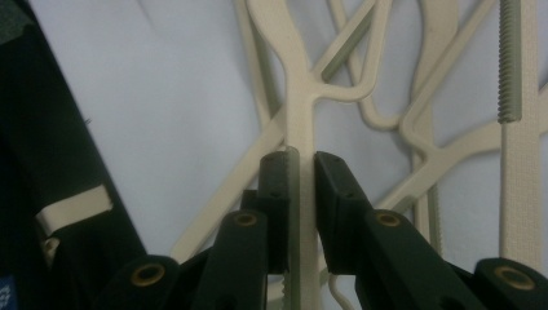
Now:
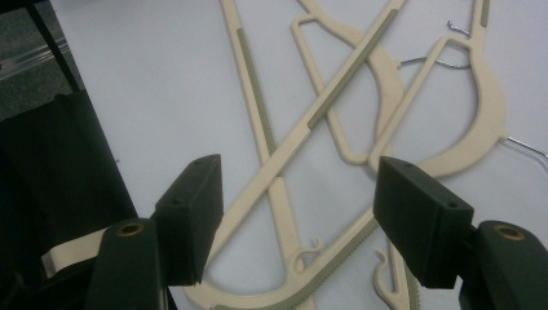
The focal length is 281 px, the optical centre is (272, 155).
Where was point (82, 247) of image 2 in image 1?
[74, 207]
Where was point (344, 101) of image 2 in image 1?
[373, 40]
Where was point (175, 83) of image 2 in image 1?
[150, 15]
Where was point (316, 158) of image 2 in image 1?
[330, 120]
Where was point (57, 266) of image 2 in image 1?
[52, 227]
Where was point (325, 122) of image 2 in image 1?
[345, 70]
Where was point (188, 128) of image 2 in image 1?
[169, 79]
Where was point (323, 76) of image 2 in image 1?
[346, 3]
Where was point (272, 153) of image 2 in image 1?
[273, 114]
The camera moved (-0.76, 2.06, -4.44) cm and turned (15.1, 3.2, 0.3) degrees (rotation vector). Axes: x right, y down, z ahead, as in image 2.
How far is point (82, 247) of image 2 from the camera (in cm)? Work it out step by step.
Same point in image 1: (74, 207)
Lens distortion: small
Corrected for the turn = (74, 207) rotated by (-15.1, -3.2, -0.3) degrees = (30, 295)
Disparity in x = 30 - 82 = -52 px
Pixels from centre = 30 - 272 = -242 px
Depth = (focal length · move right - pixels from centre · move ahead) / disparity = (281 · (-0.76) - (-242) · (-4.44)) / (-52) = (-213.56 - 1074.48) / (-52) = -1288.04 / (-52) = 24.8 cm
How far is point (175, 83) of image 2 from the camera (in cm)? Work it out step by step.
Same point in image 1: (150, 15)
Lens distortion: small
Corrected for the turn = (150, 15) rotated by (-15.1, -3.2, -0.3) degrees = (142, 97)
Disparity in x = 142 - 175 = -33 px
Pixels from centre = 142 - 272 = -130 px
Depth = (focal length · move right - pixels from centre · move ahead) / disparity = (281 · (-0.76) - (-130) · (-4.44)) / (-33) = (-213.56 - 577.2) / (-33) = -790.76 / (-33) = 24.0 cm
